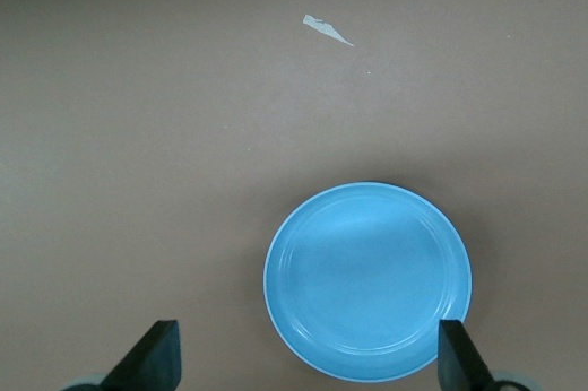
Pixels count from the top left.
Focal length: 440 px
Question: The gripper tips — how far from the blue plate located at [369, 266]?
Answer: 27.7 cm

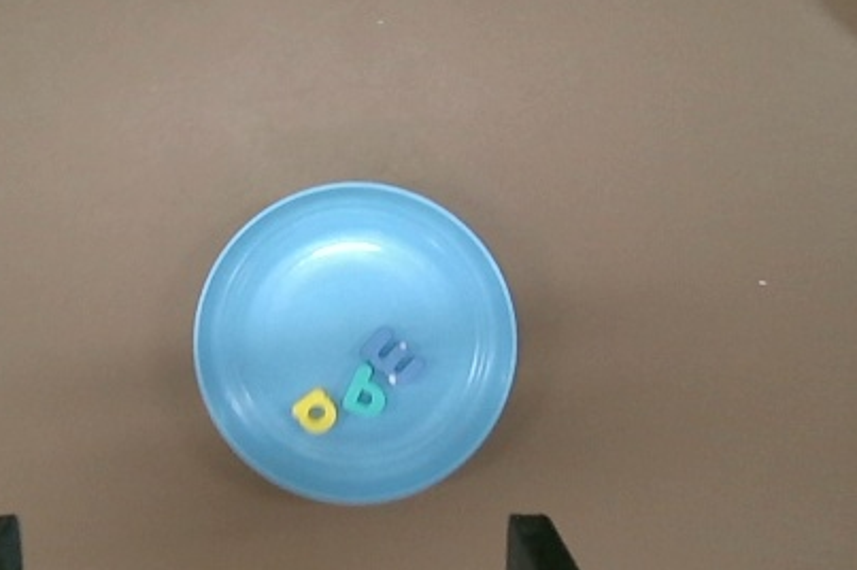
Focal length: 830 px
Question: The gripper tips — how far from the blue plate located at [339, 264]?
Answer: 36.1 cm

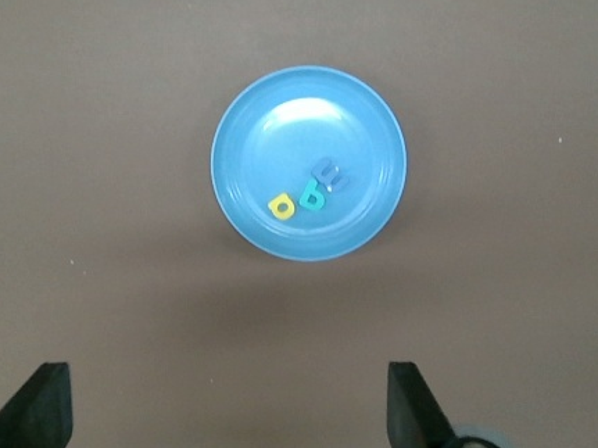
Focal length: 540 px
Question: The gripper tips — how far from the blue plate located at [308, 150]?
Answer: 41.1 cm

